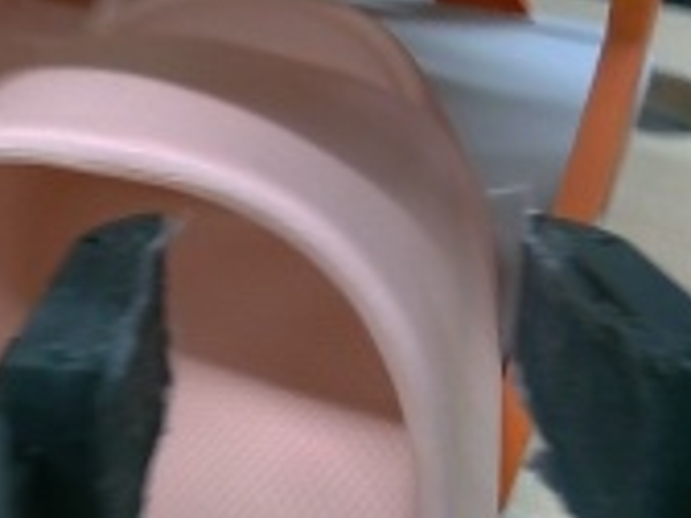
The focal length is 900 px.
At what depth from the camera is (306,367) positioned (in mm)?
173

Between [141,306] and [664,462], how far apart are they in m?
0.046

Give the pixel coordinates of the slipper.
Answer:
[261,145]

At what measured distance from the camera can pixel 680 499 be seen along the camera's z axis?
75mm

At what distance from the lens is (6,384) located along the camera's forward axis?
69 mm

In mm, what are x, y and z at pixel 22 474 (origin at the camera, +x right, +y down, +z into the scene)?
(-25, 17, 69)

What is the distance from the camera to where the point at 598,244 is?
3.76 inches

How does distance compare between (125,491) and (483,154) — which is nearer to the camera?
(125,491)

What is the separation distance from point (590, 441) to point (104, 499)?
0.143 ft

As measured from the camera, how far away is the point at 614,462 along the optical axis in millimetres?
80

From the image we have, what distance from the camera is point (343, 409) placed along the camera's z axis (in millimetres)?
173

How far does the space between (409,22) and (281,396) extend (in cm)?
21.1

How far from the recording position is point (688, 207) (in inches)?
10.77

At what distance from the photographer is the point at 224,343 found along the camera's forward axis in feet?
0.567

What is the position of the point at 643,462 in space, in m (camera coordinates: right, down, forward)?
(0.024, 0.016, 0.075)

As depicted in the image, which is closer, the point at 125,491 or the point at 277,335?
the point at 125,491

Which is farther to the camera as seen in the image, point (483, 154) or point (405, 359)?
point (483, 154)
